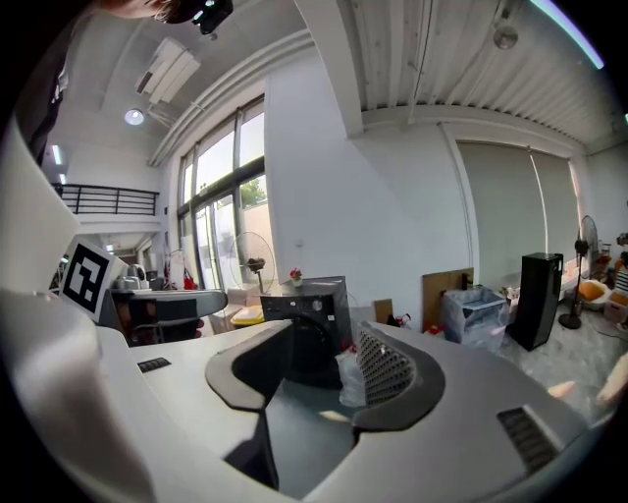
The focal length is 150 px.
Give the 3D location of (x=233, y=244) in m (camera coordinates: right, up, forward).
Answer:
(-1.624, 0.122, 2.549)

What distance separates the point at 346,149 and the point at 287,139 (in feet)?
2.89

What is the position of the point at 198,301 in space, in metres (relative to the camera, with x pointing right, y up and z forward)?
(-0.120, -0.050, 0.119)

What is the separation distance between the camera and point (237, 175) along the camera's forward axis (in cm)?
236.7

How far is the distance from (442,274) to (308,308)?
4.600ft

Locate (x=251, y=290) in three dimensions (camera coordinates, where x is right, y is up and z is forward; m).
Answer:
(-0.944, -0.549, 1.917)

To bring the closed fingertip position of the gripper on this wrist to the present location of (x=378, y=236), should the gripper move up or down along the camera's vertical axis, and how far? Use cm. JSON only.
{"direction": "up", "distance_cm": 20.5}

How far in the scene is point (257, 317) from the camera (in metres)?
1.38

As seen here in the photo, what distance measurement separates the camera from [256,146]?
2.30 metres

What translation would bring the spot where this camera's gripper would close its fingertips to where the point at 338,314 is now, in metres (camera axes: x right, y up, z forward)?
(0.128, -0.377, 0.840)

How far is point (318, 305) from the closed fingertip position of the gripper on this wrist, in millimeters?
859

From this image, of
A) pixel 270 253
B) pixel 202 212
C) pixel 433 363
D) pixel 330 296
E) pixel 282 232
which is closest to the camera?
pixel 433 363

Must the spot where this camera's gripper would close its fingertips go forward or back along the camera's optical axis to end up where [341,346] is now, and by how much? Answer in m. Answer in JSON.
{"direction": "forward", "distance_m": 0.805}

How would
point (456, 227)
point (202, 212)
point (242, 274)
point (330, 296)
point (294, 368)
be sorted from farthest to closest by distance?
point (202, 212), point (242, 274), point (456, 227), point (294, 368), point (330, 296)

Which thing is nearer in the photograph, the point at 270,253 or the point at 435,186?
the point at 435,186

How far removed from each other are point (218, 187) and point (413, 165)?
333.4 cm

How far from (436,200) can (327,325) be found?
159.4 centimetres

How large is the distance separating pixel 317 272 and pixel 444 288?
1429 millimetres

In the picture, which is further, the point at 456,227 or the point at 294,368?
the point at 456,227

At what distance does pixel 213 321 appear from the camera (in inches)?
65.67

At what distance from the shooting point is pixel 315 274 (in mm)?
1761

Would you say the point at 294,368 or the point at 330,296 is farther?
the point at 294,368

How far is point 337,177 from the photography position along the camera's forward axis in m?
1.60

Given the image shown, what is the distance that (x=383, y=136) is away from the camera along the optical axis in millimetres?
1389

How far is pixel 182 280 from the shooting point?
258.7 cm

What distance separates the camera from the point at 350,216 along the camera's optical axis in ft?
5.20

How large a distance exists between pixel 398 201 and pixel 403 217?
17.3 centimetres
